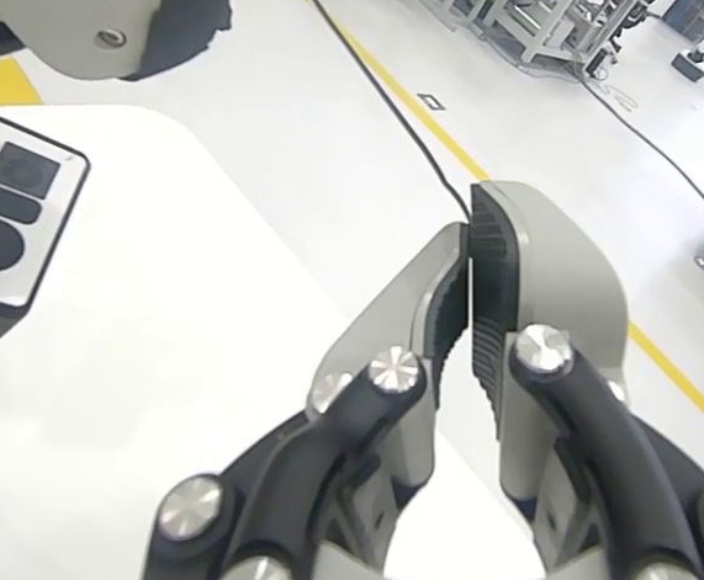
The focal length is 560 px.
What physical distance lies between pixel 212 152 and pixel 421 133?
96.5cm

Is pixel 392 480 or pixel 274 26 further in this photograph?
pixel 274 26

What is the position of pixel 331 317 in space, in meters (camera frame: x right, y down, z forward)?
(-0.012, 0.021, 0.524)

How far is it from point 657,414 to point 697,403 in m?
0.280

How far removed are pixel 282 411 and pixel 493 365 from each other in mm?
347

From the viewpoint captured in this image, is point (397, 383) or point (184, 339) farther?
point (184, 339)

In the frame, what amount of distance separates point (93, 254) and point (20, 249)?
10.67 inches

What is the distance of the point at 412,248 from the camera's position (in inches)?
70.12

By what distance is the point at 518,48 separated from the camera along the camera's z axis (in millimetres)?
3678

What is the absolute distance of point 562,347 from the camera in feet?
0.267

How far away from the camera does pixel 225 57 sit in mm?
1998

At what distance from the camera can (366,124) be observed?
84.45 inches

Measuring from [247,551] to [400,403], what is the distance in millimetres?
25

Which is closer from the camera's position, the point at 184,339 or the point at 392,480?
the point at 392,480

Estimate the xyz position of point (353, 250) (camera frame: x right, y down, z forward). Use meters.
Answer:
(0.022, -0.125, 1.645)

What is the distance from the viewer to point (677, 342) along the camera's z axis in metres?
2.092

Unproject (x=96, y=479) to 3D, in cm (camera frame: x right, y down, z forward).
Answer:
(-13.6, 10.2, 36.5)

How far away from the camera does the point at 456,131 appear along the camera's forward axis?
8.002 ft

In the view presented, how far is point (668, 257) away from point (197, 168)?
105.72 inches

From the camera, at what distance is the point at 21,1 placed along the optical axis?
0.387 feet

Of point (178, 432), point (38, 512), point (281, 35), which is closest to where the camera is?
point (38, 512)

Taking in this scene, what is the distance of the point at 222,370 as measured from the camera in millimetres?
442

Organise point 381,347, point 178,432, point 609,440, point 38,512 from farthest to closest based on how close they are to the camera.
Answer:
point 178,432 > point 38,512 > point 381,347 > point 609,440
